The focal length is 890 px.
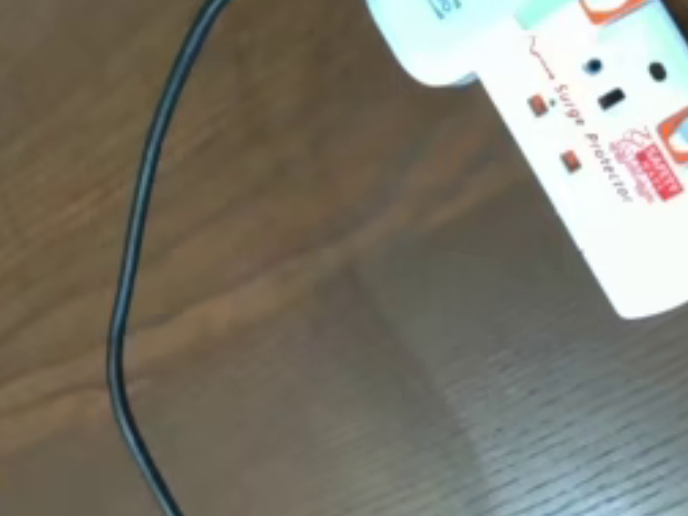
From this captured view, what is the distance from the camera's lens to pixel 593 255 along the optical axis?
30.0cm

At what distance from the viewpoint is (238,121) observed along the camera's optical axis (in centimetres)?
37.1

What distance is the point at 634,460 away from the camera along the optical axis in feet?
1.090

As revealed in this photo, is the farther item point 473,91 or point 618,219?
point 473,91

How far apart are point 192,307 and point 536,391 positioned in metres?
0.152

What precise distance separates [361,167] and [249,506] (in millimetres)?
158

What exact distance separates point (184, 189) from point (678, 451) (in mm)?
226

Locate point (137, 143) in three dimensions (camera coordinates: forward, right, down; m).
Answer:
(0.390, -0.090, -0.050)

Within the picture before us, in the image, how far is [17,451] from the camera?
17.31 inches

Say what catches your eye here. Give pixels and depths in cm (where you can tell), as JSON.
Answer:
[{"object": "charger cable", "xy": [124, 271]}, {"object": "socket", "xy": [580, 50], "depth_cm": 29.3}]

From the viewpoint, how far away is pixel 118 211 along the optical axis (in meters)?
0.399

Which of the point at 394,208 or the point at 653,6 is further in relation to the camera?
the point at 394,208

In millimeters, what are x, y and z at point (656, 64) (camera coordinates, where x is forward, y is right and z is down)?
(287, 104, -65)

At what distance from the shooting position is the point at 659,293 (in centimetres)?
29.4

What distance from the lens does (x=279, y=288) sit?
375 millimetres

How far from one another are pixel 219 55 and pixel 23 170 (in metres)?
0.115

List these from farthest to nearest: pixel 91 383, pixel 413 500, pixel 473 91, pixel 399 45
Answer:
pixel 91 383 > pixel 413 500 > pixel 473 91 > pixel 399 45

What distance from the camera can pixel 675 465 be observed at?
1.073ft
